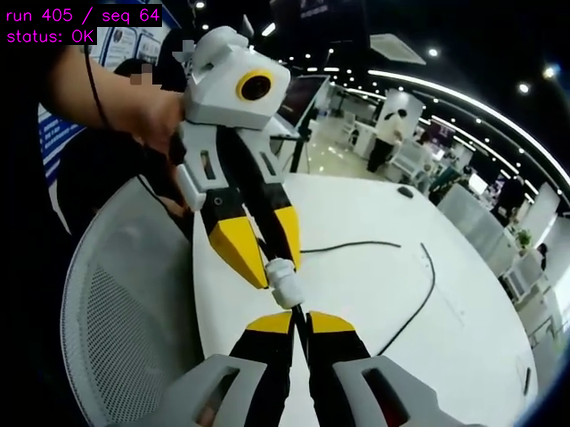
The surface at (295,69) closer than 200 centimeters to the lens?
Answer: no
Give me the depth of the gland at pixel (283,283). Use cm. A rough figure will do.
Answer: Somewhere near 12 centimeters.
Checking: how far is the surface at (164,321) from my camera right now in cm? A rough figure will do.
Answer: Its depth is about 21 centimeters.
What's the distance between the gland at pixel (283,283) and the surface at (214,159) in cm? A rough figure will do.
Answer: I get 10 centimeters.
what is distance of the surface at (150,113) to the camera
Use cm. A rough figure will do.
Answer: About 12 centimeters.
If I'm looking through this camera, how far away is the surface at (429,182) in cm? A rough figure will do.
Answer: Its depth is about 248 centimeters.
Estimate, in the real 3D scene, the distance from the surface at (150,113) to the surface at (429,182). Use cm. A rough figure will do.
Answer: Straight line: 339 centimeters.
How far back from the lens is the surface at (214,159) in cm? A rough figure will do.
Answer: Its depth is about 12 centimeters.
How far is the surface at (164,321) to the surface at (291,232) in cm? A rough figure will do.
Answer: ~25 centimeters
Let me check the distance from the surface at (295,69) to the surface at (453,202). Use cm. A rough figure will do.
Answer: Best guess: 573 centimeters.
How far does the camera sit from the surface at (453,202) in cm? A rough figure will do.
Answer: It's 84 centimeters away.
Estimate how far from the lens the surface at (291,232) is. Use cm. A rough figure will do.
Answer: Its depth is about 14 centimeters.
